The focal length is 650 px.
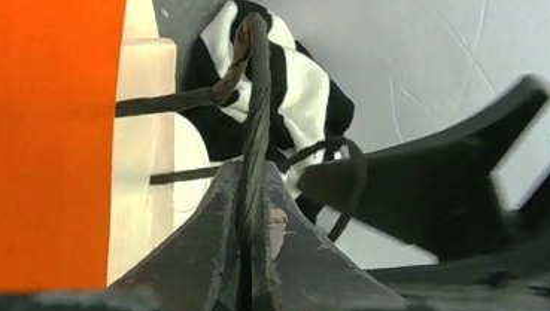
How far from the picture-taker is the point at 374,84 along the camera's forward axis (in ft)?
2.52

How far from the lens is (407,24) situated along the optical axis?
0.73 metres

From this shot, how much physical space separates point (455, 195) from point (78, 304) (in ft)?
0.95

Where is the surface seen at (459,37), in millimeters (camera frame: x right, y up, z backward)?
(203, 131, -706)

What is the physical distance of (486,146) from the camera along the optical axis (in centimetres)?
29.5

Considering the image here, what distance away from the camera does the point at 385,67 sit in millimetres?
757

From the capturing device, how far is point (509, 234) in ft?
0.89

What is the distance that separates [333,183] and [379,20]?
47.1 centimetres

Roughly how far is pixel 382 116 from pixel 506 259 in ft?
1.89

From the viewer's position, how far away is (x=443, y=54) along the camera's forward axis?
28.41 inches

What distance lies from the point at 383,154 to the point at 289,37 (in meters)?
0.47

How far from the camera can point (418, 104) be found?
2.479ft

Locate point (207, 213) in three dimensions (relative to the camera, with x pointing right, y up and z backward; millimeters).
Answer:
(-12, -10, -111)

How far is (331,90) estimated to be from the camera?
0.69m

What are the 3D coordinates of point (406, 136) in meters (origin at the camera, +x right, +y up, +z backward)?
(0.156, 0.025, -0.776)

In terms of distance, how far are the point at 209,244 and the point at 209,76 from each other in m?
0.56

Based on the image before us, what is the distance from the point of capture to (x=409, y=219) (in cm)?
31.4
